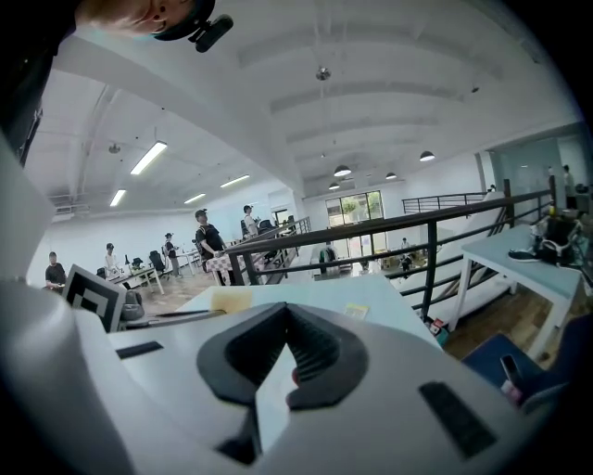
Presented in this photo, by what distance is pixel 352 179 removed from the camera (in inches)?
221.14

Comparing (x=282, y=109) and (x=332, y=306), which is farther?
(x=282, y=109)

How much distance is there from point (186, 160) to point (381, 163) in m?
7.364

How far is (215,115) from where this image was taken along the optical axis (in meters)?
0.895

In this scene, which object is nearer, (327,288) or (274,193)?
(327,288)

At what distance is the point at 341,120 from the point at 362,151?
2.146 meters

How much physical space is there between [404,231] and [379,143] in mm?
3507

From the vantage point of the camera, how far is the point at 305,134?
3.427 m

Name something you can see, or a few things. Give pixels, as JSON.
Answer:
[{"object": "scrubber", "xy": [232, 300]}]

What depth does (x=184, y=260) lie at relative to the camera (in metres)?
4.526

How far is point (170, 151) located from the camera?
241.5 cm

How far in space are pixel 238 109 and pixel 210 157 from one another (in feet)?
8.832

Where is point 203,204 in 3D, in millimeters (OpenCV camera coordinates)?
(-3615, -1376, 5301)

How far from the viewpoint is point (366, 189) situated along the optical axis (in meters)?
5.443

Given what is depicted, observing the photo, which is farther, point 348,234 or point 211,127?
point 211,127

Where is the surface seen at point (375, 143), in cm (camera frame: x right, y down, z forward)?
(306.1, -332.9, 396.7)

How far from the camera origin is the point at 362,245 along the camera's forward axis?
5.247m

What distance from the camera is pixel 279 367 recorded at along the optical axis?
295 millimetres
